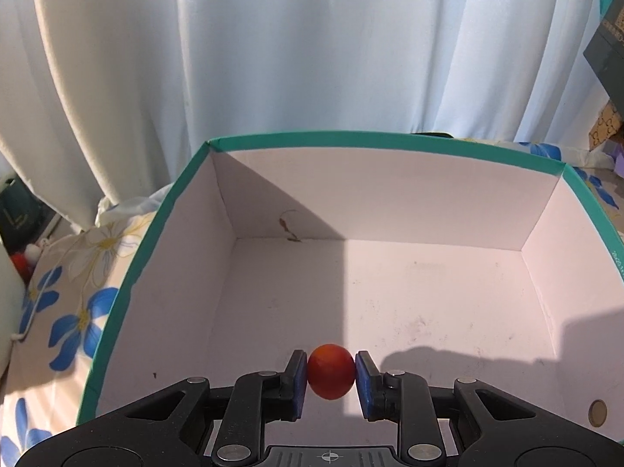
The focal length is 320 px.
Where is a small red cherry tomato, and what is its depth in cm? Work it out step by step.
Location: (331, 370)
Edge pixels: (331, 343), (331, 400)
Apparent size = 400 - 343 = 57 px
Physical size ≈ 2.5 cm
Distance from the camera = focal length × physical size / apparent size = 320 × 2.5 / 57 = 14.0 cm
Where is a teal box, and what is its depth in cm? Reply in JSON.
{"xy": [163, 212], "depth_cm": 16.7}
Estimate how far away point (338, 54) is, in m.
0.32
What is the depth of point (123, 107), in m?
0.28
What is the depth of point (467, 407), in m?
0.08
